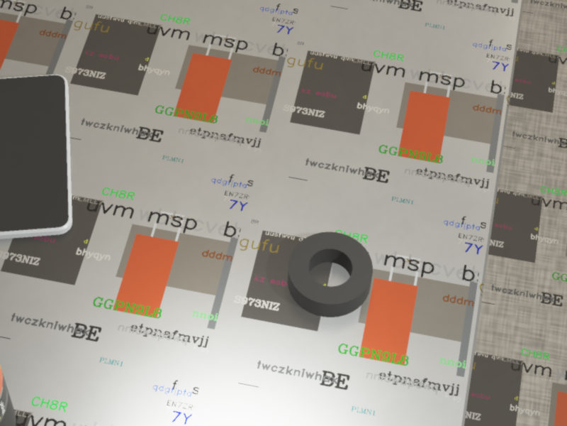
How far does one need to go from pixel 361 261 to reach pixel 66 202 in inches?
8.90

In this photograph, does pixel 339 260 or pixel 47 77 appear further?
pixel 47 77

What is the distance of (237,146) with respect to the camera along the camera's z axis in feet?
3.547

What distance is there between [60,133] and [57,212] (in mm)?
74

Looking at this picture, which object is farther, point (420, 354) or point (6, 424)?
point (420, 354)

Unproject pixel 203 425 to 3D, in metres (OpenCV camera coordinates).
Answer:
(-0.055, 0.146, 0.948)

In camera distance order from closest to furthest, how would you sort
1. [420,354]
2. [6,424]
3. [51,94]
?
[6,424] < [420,354] < [51,94]

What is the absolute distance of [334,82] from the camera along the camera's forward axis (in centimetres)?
112.0

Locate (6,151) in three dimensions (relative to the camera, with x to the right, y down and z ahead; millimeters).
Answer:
(-213, -47, 1063)

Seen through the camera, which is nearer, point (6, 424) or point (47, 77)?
point (6, 424)

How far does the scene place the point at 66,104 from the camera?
42.94 inches

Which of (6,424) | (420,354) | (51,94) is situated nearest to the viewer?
(6,424)

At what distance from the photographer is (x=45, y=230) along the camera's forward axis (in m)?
1.025

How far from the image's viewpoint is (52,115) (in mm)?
1083

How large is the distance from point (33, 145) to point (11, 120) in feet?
0.103

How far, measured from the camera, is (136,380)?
0.966m

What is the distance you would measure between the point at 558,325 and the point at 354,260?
98.2 cm

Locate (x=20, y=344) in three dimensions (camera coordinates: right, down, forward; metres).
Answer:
(-0.187, 0.093, 0.979)

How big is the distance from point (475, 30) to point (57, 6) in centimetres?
35.1

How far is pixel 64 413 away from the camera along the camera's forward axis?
951 mm

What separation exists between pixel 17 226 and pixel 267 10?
0.292m

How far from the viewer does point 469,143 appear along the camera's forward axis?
3.573ft

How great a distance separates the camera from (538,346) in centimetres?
190.0
